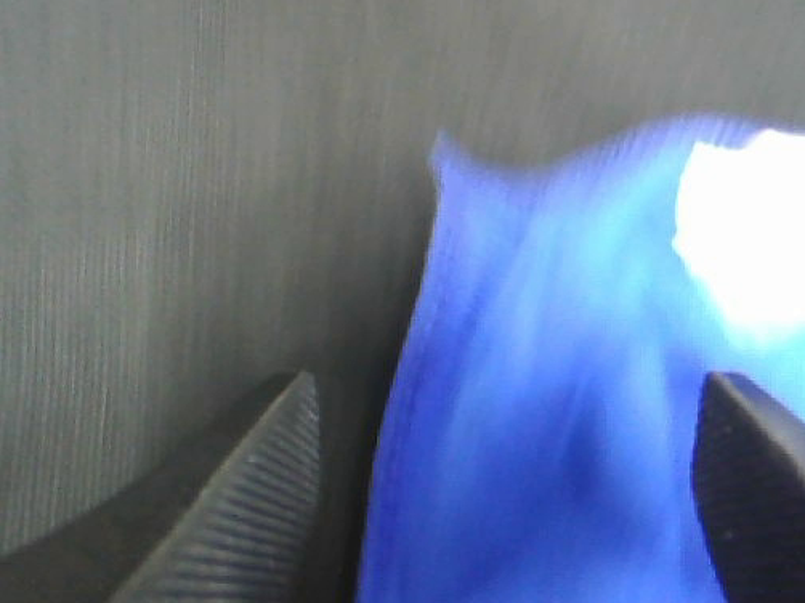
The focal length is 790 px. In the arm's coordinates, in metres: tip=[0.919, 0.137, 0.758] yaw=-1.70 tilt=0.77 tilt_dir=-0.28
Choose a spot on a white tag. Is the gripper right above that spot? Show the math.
White tag: at (776, 233)
Spot straight below the gripper: (491, 442)
Offset right in the image: about 0.058 m
Offset up in the image: about 0.043 m
Image right, in the arm's axes = (cos(yaw), sin(yaw)) = (cos(-1.70), sin(-1.70)) = (-0.129, -0.992)
Image up, in the arm's axes = (-sin(yaw), cos(yaw)) = (0.992, -0.129)
Move = offset right * image right + offset up * image up = 0.058 * (-0.129, -0.992) + 0.043 * (0.992, -0.129) = (0.035, -0.063) m
New position = tip + move = (0.919, 0.137) + (0.035, -0.063) = (0.954, 0.074) m
Distance to move = sqrt(0.035^2 + (-0.063)^2) = 0.072 m
Lined up (within 0.02 m)? 0.072 >= 0.02, so no
